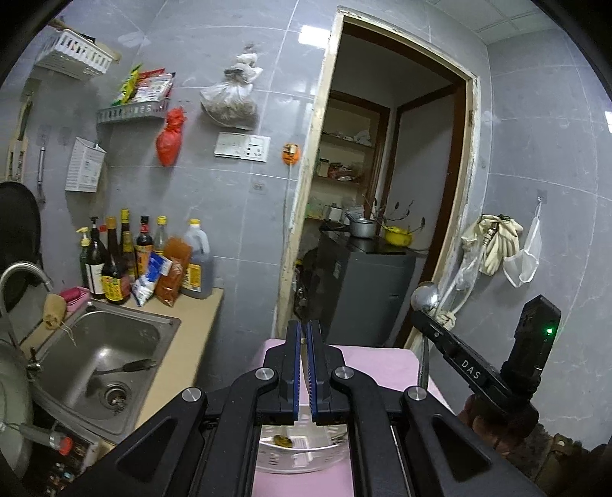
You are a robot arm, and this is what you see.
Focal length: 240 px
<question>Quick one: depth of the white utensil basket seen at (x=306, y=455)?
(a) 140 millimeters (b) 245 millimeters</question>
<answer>b</answer>
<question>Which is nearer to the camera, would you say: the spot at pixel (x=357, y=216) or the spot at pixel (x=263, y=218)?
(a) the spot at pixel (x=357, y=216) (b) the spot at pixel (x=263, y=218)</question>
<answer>b</answer>
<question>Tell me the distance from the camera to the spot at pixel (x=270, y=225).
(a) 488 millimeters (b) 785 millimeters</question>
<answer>b</answer>
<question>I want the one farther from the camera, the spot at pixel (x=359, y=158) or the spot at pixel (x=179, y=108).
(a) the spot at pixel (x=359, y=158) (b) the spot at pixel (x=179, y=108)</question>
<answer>a</answer>
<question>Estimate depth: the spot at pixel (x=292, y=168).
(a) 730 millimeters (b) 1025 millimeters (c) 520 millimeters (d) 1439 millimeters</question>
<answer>a</answer>
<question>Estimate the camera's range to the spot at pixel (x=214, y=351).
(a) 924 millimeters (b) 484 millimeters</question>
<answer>a</answer>
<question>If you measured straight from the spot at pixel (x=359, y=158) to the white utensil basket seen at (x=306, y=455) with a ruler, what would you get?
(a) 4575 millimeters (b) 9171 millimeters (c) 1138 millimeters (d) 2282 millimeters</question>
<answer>d</answer>
